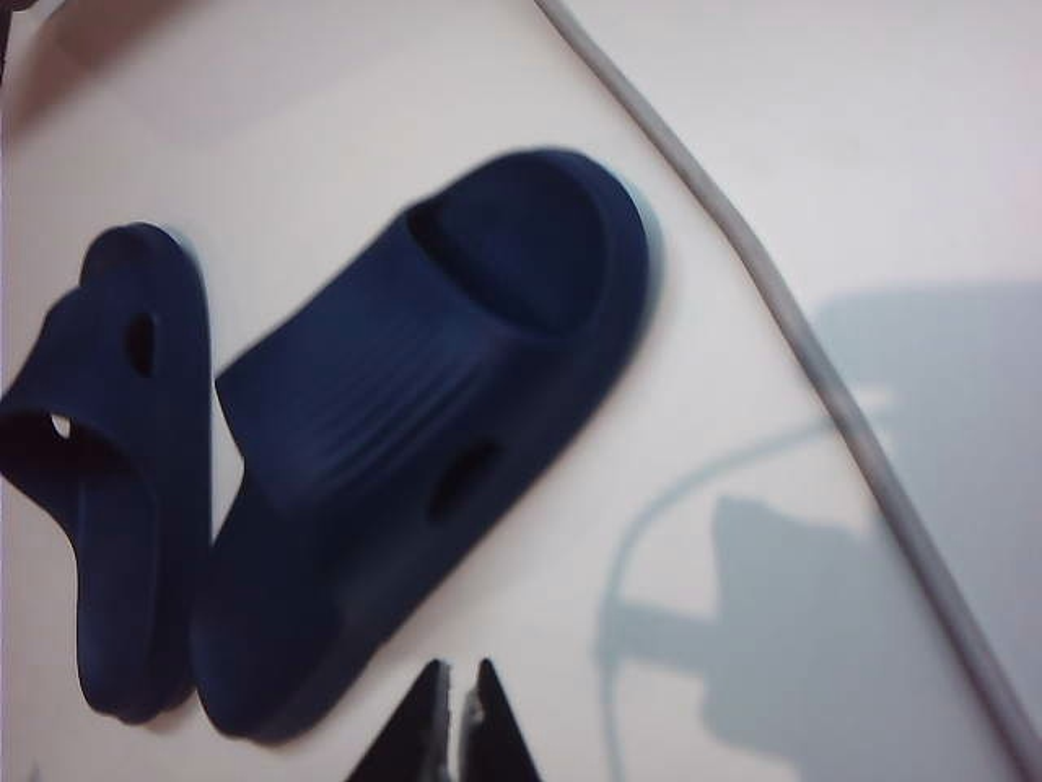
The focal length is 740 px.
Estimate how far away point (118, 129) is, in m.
0.54
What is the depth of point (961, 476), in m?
0.18
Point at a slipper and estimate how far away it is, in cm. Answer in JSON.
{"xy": [106, 403], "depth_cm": 36.8}
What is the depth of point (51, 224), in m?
0.60
